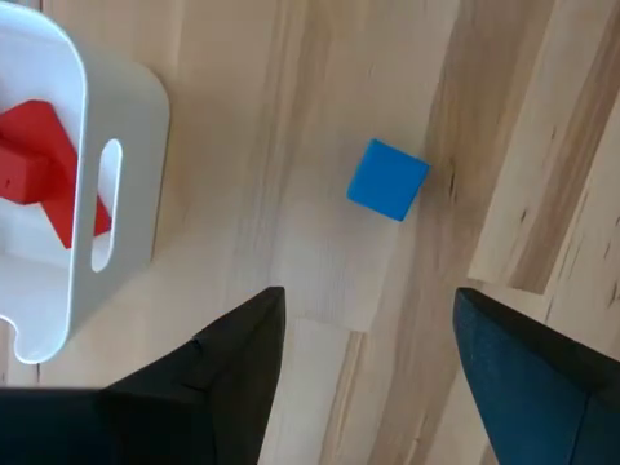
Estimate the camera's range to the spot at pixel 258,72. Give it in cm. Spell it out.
twenty-two centimetres
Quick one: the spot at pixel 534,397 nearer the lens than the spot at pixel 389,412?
yes
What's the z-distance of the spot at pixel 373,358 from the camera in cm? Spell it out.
twenty-five centimetres
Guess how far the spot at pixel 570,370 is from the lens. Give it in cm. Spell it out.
six centimetres
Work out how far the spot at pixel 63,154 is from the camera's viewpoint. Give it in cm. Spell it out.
twenty-three centimetres
